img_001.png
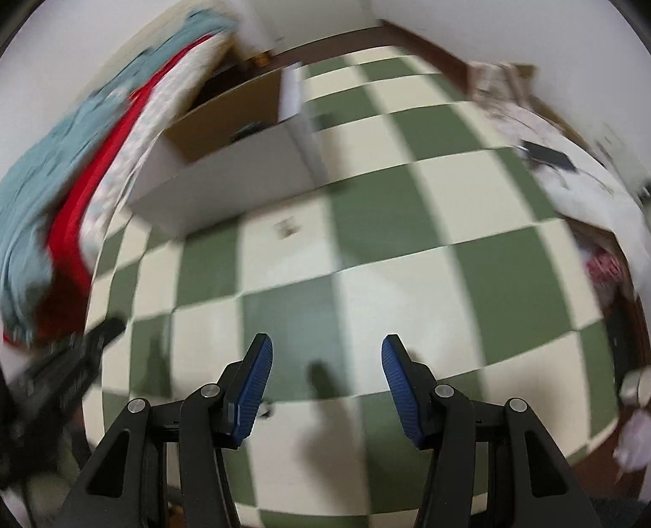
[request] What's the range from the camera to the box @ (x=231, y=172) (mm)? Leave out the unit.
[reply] 180
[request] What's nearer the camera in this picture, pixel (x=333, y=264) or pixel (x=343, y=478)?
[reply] pixel (x=343, y=478)
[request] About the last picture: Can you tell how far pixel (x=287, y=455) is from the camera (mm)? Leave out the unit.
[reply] 130
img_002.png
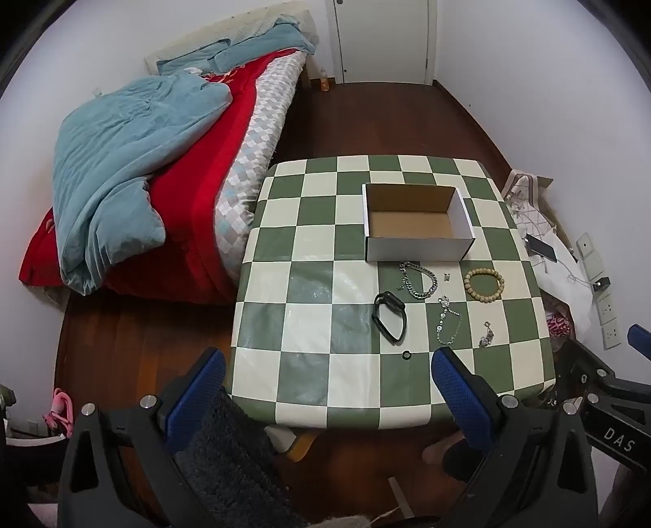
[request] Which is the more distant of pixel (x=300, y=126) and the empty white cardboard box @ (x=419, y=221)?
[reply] pixel (x=300, y=126)
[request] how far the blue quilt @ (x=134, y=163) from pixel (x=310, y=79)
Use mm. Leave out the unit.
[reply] 2033
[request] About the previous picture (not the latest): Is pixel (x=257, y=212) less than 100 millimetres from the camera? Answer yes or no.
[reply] no
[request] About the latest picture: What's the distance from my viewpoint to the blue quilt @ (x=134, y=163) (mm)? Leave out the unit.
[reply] 460
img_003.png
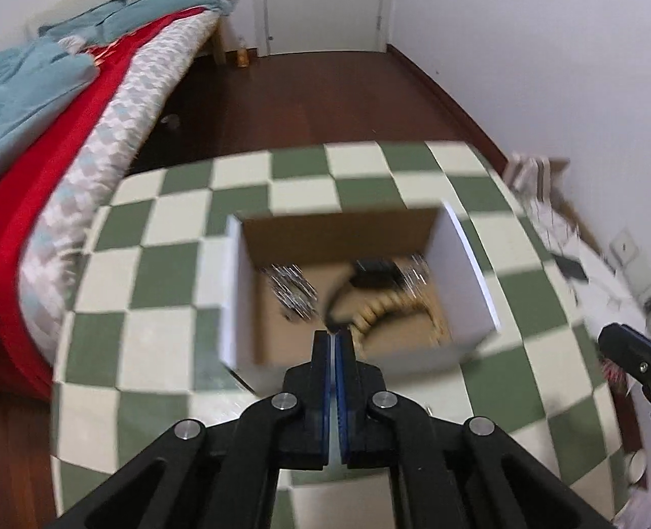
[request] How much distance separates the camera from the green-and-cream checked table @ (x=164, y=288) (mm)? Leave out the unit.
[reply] 277
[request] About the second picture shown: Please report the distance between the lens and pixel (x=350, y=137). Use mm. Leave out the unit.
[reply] 1340
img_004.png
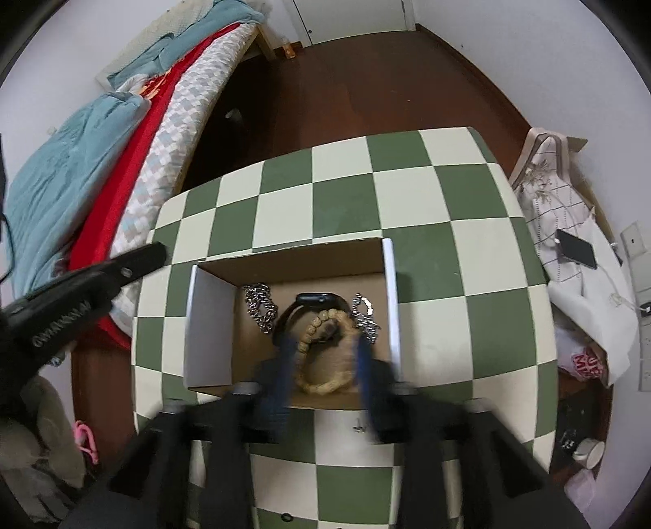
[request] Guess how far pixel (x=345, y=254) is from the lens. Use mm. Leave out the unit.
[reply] 204
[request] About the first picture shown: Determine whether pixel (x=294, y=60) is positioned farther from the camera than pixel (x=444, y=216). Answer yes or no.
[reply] yes
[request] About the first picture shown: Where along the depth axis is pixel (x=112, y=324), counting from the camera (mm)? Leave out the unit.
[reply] 161
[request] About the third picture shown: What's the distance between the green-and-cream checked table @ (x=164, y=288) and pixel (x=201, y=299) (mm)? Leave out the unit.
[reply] 44
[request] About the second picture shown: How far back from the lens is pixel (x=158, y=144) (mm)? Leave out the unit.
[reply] 518
